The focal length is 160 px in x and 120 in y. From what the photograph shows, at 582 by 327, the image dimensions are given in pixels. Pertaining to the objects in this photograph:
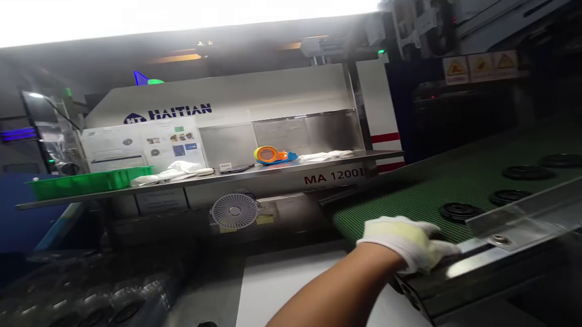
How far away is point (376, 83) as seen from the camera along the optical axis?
2.413ft

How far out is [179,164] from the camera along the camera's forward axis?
55.1 centimetres

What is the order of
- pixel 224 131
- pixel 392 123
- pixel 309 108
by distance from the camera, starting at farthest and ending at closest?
1. pixel 392 123
2. pixel 309 108
3. pixel 224 131

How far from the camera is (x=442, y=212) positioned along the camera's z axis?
0.385m

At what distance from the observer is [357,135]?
2.329 feet

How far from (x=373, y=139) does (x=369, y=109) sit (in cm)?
17.1

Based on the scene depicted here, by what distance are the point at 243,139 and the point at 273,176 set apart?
27.6cm

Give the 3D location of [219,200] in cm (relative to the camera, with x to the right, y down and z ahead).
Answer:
(-24.1, 16.5, 52.0)

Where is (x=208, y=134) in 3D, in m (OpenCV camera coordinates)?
(-0.337, -0.159, 0.600)

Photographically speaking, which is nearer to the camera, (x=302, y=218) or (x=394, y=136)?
(x=302, y=218)

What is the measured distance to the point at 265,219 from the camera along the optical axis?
2.264ft

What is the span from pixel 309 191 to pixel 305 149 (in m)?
0.279

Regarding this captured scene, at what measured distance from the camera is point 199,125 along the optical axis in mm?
589

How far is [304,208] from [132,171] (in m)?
0.676

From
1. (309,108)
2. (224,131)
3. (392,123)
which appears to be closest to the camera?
(224,131)

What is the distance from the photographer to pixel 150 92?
1.919ft

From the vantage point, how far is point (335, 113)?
2.263 ft

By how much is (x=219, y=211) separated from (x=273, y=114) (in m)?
0.530

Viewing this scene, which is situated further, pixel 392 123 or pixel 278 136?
pixel 392 123

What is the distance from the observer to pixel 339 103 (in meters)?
0.697

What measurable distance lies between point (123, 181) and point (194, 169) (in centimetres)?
20.3

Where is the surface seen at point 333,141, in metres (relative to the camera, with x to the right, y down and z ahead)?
(0.178, -0.126, 0.711)
